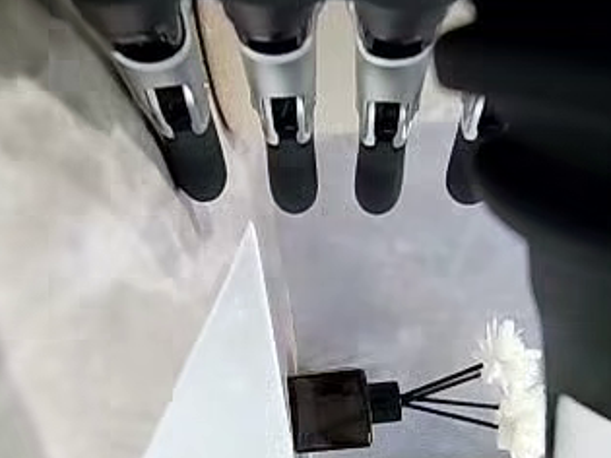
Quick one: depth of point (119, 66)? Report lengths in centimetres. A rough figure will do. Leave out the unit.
12
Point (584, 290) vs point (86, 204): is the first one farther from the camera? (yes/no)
no
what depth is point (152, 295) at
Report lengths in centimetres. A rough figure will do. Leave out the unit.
12
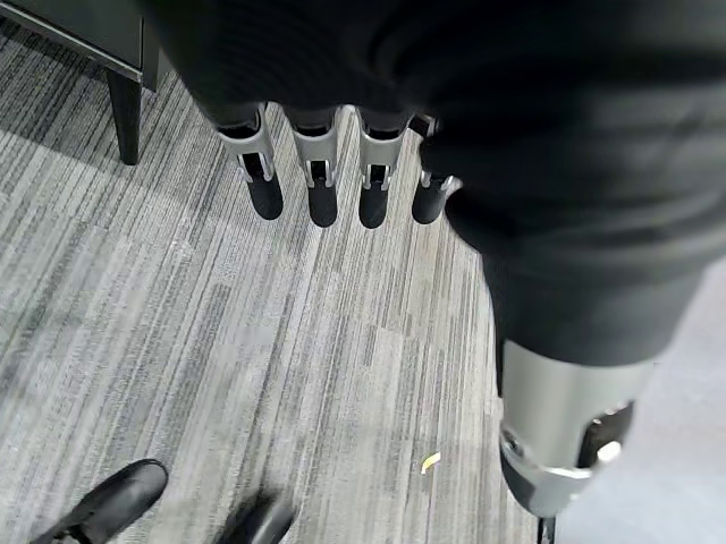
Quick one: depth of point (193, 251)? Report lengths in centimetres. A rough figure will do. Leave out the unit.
58
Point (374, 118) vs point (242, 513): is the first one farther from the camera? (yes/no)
no
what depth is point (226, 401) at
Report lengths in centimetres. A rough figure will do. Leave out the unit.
56
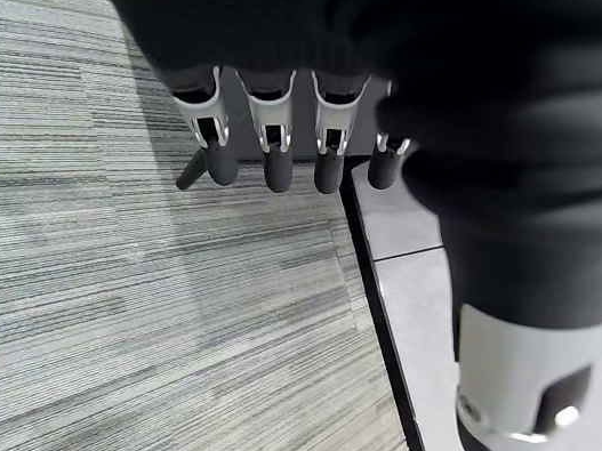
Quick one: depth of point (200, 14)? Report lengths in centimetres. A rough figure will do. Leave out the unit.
7
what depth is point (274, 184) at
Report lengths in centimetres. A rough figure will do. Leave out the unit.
19
